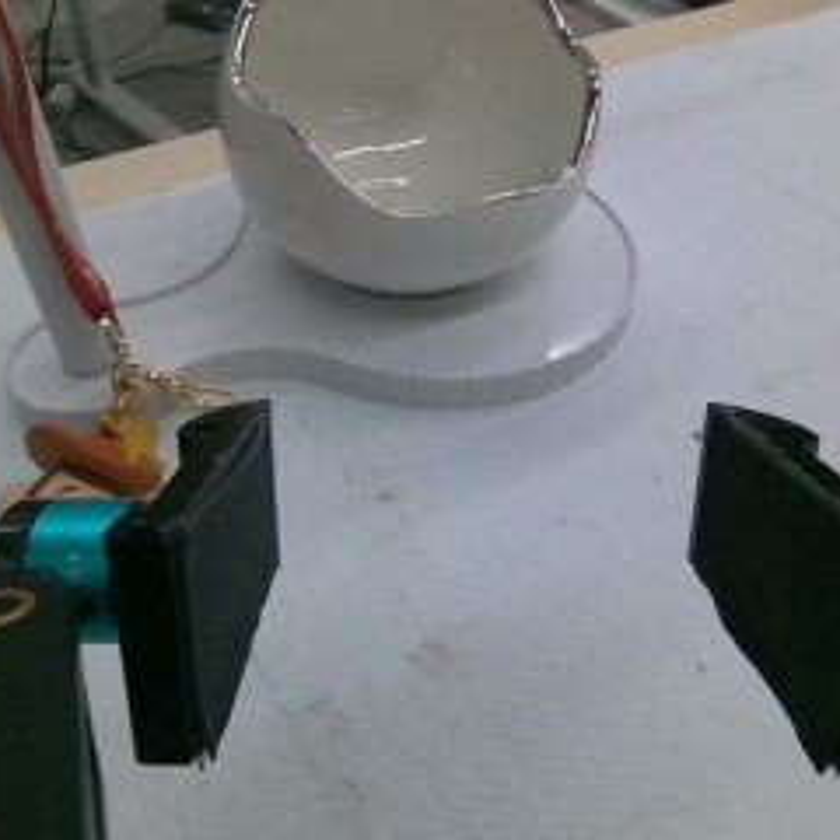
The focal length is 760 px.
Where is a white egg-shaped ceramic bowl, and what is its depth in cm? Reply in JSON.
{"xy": [411, 106], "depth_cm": 32.0}
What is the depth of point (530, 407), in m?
0.276
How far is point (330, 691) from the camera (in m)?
0.201
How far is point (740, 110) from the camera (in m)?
0.452
